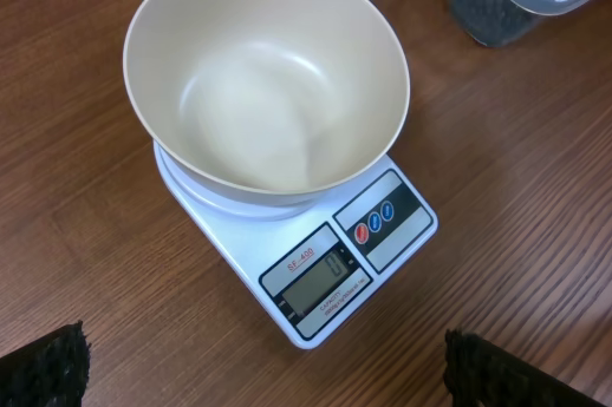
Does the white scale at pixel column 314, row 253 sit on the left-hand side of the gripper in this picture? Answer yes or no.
No.

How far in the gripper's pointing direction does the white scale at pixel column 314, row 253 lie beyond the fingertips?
0.164m.

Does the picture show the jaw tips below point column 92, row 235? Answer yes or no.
Yes.

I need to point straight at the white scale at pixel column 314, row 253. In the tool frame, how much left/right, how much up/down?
0.029m to the right and 0.075m down.

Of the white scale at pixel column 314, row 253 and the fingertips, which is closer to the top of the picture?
The white scale at pixel column 314, row 253.

